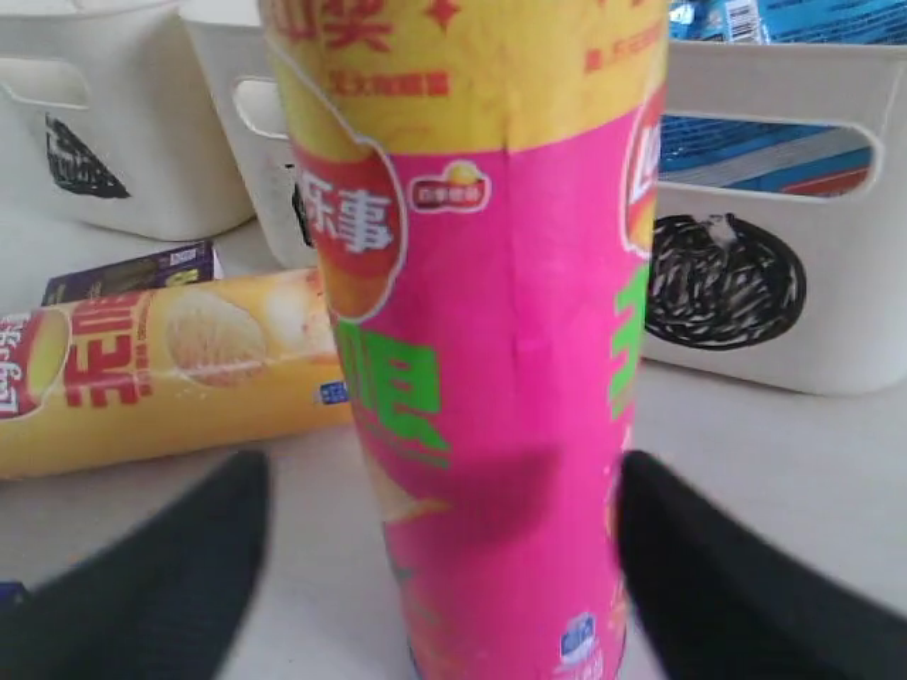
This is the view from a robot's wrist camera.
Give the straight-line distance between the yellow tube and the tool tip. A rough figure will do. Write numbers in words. eighteen centimetres
